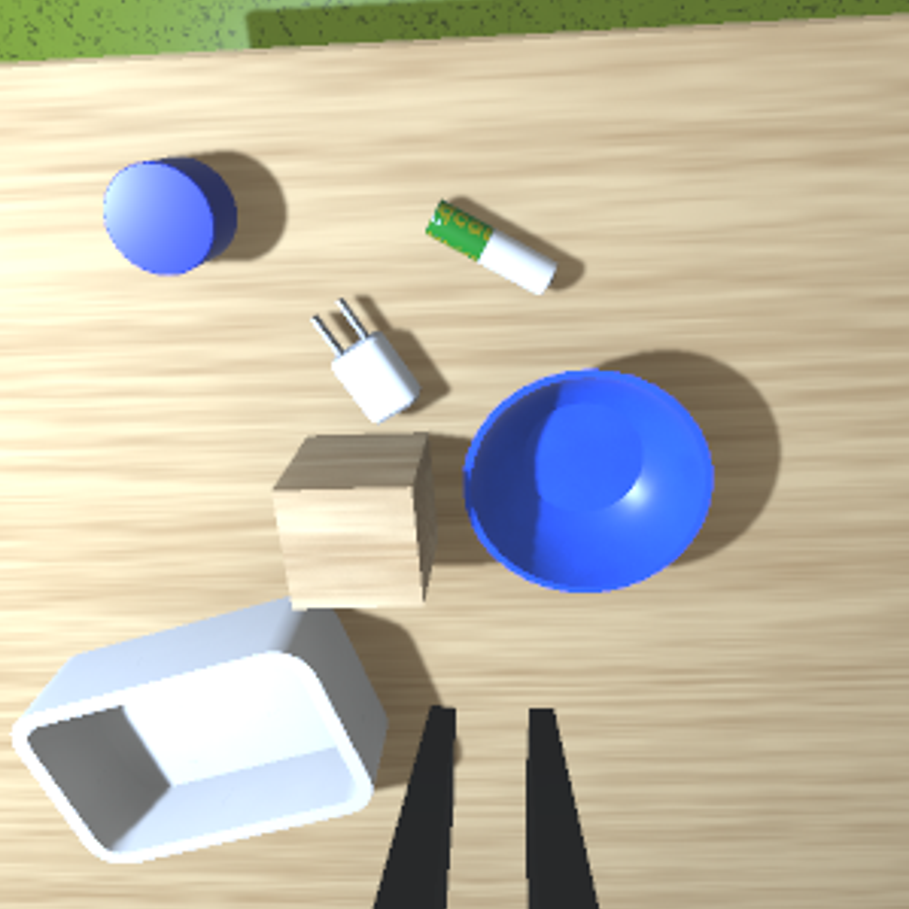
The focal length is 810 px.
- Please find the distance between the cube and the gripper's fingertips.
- approximately 219 mm
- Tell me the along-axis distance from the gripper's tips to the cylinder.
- approximately 225 mm
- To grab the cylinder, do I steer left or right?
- left
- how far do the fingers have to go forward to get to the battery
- approximately 233 mm
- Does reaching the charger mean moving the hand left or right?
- left
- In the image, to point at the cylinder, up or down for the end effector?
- up
